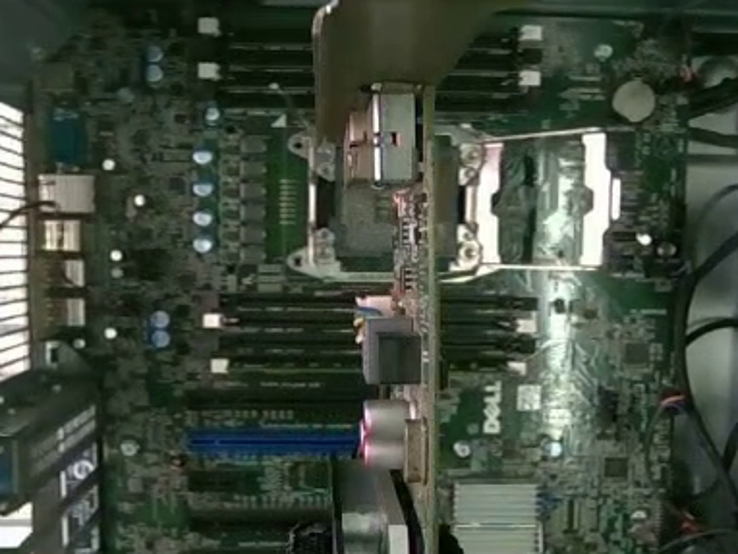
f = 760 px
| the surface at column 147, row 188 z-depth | 36.2 cm. |
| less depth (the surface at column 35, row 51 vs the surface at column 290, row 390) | The surface at column 35, row 51. |
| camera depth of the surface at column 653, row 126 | 37.6 cm. |
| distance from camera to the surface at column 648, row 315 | 37.9 cm. |
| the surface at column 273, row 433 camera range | 36.8 cm. |
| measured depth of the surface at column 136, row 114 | 36.1 cm. |
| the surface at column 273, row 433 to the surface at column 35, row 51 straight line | 19.8 cm. |
